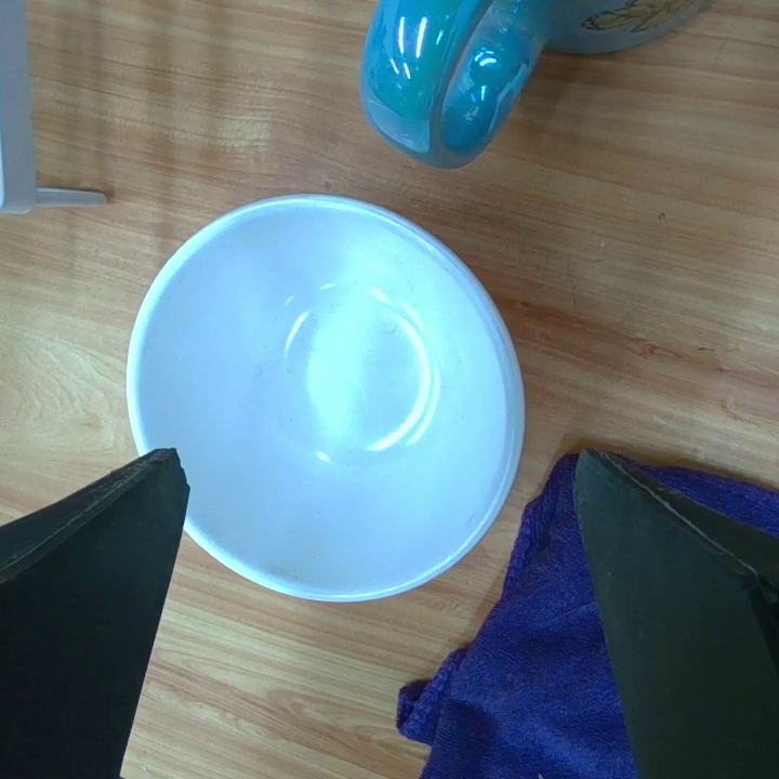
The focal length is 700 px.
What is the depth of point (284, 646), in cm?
28.5
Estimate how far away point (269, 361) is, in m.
0.243
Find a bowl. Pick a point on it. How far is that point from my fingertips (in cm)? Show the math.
Where the fingertips would meet: at (377, 467), depth ≈ 14.9 cm
Bowl: at (325, 382), depth ≈ 24.4 cm
Forward = object depth - fingertip depth = 24.4 - 14.9 = 9.5 cm
Right of the fingertips ≈ -1.9 cm
Down from the fingertips ≈ -1.9 cm
Distance = √(forward² + right² + down²) = √(9.5² + (-1.9)² + (-1.9)²) = 9.9 cm
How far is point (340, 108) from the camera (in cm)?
23.1
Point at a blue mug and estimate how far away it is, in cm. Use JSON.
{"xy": [454, 50], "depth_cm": 12.6}
